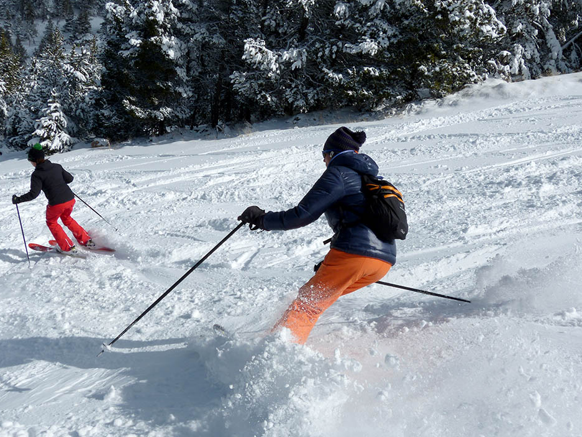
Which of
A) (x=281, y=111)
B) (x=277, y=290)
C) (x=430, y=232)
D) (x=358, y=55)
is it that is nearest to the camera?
(x=277, y=290)

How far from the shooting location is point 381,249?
2856 millimetres

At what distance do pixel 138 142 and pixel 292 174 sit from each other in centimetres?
1168

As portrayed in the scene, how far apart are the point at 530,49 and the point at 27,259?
19783 millimetres

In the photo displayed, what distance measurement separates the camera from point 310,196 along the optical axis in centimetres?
275

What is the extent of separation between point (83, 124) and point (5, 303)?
71.4 feet

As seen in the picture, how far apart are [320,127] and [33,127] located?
18275 millimetres

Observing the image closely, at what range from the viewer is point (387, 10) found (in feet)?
50.1

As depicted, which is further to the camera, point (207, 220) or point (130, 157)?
point (130, 157)

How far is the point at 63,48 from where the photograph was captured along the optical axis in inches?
1002

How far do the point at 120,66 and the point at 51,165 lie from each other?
14856 mm

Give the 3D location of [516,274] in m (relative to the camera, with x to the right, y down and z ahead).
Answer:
(1.90, 0.47, 3.60)

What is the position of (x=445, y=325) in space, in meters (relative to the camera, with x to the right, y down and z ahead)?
(1.18, 0.81, 3.26)

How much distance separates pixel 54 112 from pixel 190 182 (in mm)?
16341

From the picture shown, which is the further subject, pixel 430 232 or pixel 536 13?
pixel 536 13

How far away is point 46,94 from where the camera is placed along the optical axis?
2342 centimetres

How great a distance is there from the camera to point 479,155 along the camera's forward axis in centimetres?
846

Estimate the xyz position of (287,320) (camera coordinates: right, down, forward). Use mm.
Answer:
(-21, 695, 2904)

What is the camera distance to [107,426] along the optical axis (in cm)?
265

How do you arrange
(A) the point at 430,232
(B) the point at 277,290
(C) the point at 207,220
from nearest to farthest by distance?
(B) the point at 277,290
(A) the point at 430,232
(C) the point at 207,220

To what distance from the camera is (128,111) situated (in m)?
18.4

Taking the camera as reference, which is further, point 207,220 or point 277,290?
point 207,220

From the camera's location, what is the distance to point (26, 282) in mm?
5448
